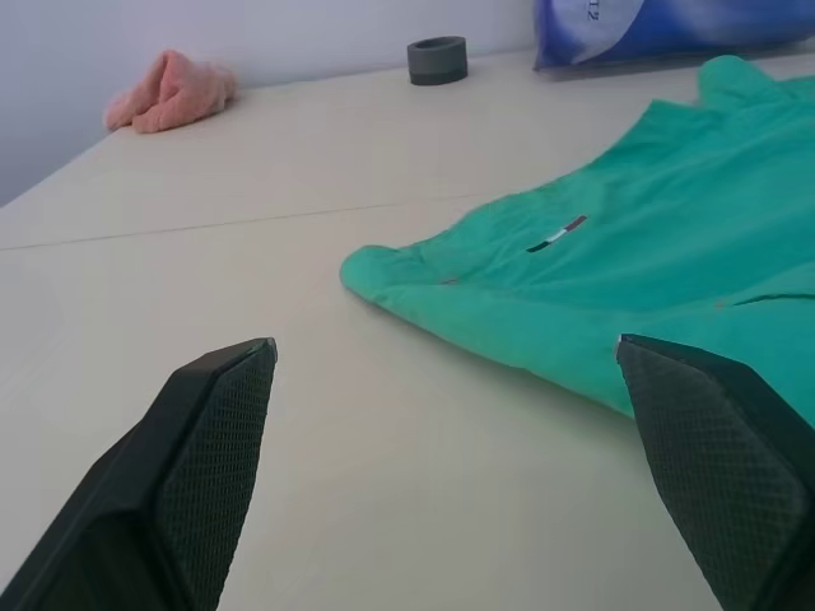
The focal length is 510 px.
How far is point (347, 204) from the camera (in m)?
0.331
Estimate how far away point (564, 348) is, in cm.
16.5
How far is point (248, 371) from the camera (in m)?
0.088
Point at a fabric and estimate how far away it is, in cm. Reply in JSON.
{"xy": [180, 92], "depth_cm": 55.9}
